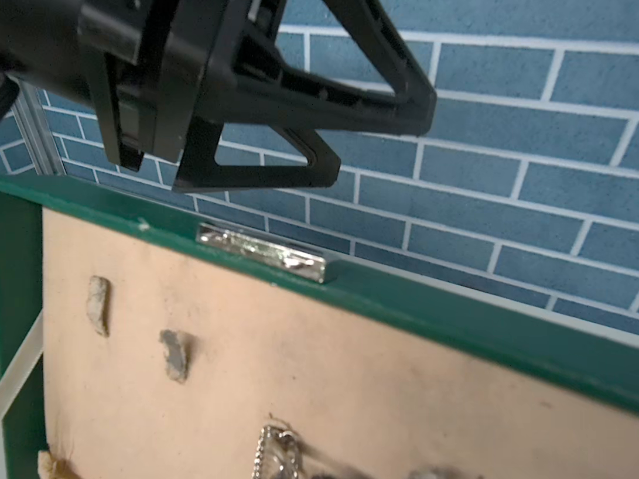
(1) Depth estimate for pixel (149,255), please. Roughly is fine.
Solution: 123 millimetres
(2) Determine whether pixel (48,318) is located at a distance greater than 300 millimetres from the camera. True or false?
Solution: False
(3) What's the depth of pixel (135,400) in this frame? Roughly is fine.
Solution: 137 millimetres
